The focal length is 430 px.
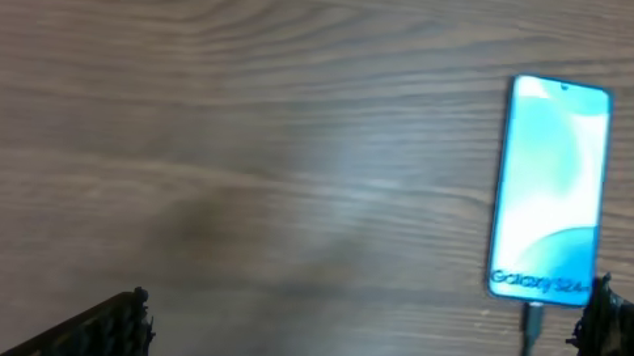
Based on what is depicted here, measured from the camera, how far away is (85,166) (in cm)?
28.7

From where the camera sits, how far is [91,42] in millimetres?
291

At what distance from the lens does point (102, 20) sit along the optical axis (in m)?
0.292

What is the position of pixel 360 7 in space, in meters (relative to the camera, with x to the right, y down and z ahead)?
(0.031, -0.121, 0.296)

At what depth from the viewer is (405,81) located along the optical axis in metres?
0.294

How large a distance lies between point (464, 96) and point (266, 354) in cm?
22.2

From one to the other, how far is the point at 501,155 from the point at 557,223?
0.061 meters

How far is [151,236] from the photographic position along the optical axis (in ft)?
0.938

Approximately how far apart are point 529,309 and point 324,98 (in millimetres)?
204

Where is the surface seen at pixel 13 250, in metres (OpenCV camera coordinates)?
(-0.190, 0.046, 0.284)

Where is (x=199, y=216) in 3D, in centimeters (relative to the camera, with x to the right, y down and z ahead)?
(-7.6, 2.5, 28.7)

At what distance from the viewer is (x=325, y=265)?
28.7 cm

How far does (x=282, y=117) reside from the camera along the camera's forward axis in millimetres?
291

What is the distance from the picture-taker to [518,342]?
28.8 cm

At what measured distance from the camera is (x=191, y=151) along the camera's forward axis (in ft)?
0.948

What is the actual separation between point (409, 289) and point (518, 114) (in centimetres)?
14.4

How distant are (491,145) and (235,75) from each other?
0.186m

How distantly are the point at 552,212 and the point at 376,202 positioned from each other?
0.405ft
